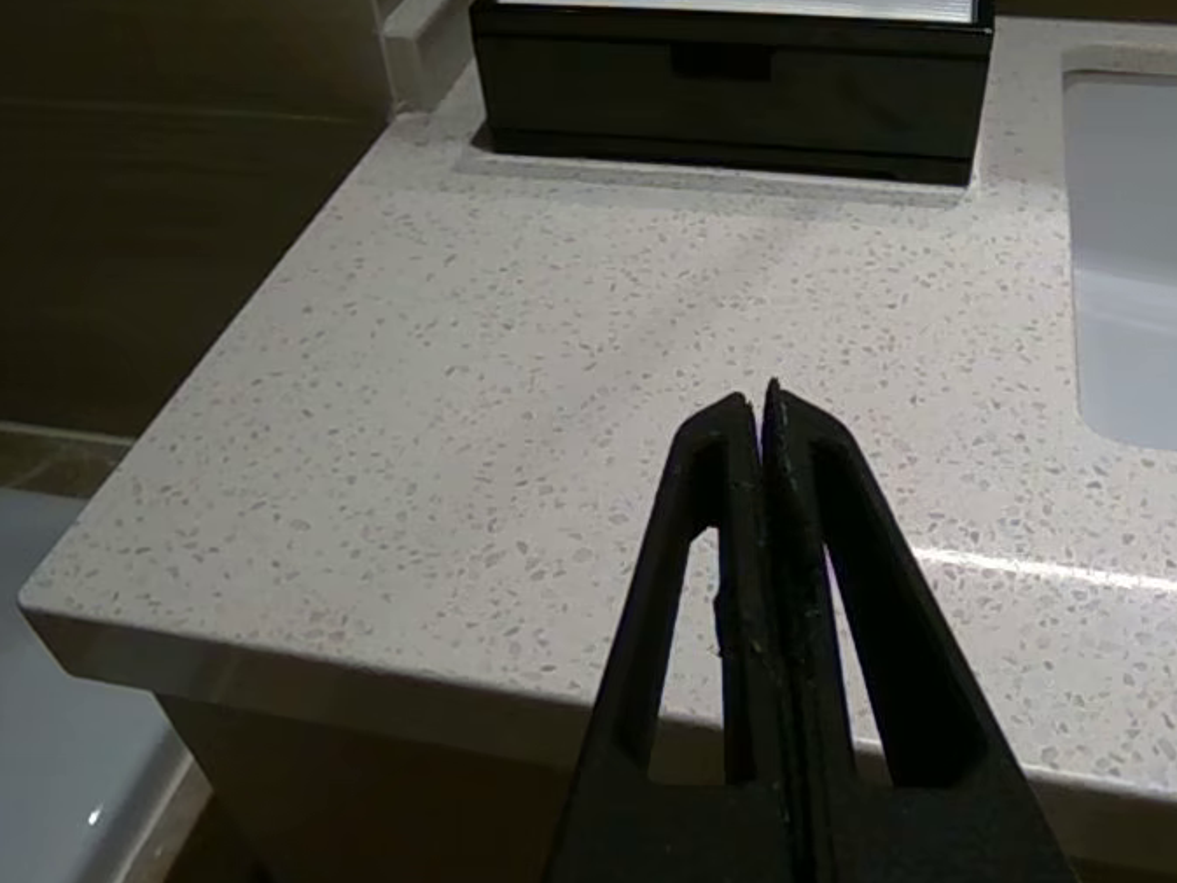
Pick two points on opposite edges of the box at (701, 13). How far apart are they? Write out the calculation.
Actual span ≈ 22.0 cm
Edges: (469, 11), (995, 17)
Apparent span = sqrt((995 - 469)^2 + (17 - 11)^2) = 526 px
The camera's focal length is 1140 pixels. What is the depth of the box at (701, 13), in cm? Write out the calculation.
Depth = focal length * actual span / apparent span = 1140 * 22.0 / 526 = 47.7 cm
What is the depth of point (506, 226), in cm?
48.5
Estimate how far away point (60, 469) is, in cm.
80.3
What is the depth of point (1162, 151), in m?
0.594
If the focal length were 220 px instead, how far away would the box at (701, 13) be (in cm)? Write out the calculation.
Depth = focal length * actual span / apparent span = 220 * 22.0 / 526 = 9.2 cm
